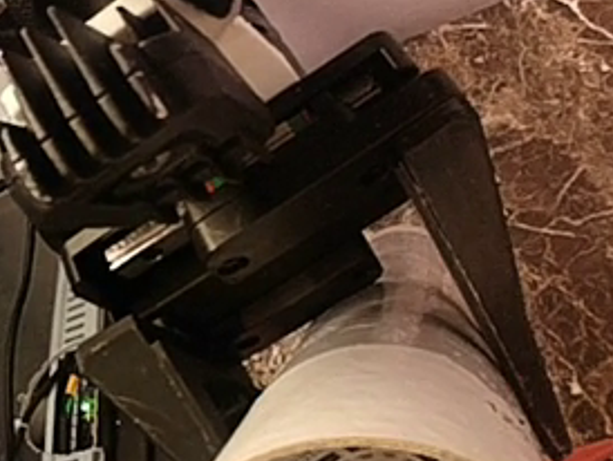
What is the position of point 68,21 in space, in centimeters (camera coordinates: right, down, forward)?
(-3.2, -3.0, 10.1)

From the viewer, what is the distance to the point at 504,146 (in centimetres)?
54.5

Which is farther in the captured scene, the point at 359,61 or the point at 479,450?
the point at 359,61

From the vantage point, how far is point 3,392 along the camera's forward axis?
55.6 cm

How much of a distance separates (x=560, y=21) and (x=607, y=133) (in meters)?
0.139

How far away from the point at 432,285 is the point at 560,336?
0.270 metres

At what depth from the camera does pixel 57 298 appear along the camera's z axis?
0.604 m

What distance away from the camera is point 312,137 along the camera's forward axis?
0.570 ft

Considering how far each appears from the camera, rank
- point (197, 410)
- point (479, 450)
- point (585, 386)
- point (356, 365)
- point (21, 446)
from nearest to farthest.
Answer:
point (479, 450)
point (356, 365)
point (197, 410)
point (585, 386)
point (21, 446)

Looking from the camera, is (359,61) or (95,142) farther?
(359,61)

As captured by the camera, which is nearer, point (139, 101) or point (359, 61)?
point (139, 101)

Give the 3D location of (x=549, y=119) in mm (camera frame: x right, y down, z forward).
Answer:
(180, -80, 546)

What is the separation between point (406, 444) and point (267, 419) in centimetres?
2.8

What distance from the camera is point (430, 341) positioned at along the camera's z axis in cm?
14.8

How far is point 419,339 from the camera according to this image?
0.489 ft

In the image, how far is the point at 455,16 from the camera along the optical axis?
2.335 feet

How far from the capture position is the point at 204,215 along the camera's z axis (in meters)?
0.175

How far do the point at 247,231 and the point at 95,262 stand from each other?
43 millimetres

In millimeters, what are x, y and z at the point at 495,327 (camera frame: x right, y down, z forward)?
(41, 20, 161)

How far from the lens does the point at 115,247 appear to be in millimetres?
189

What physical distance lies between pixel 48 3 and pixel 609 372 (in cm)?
38.3

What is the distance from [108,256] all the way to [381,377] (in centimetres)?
9.3

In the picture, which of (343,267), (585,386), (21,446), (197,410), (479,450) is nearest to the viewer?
(479,450)
